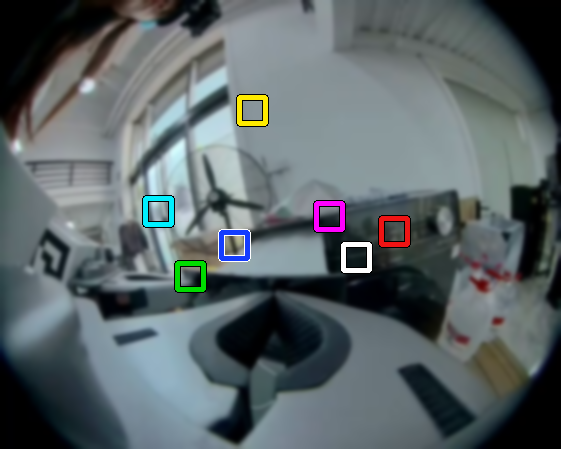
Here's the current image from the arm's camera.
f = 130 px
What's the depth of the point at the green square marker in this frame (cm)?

14.2 centimetres

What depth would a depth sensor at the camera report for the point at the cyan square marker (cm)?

187.8 centimetres

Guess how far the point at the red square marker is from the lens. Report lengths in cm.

21.2 centimetres

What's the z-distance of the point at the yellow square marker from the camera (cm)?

92.8 centimetres

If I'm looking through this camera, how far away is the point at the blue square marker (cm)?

94.7 centimetres

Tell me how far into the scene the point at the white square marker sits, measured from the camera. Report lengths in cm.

23.9 centimetres

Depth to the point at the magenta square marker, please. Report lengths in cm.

25.1 centimetres

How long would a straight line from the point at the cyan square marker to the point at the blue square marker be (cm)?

209.0 centimetres

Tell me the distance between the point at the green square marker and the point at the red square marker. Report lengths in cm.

34.9 centimetres

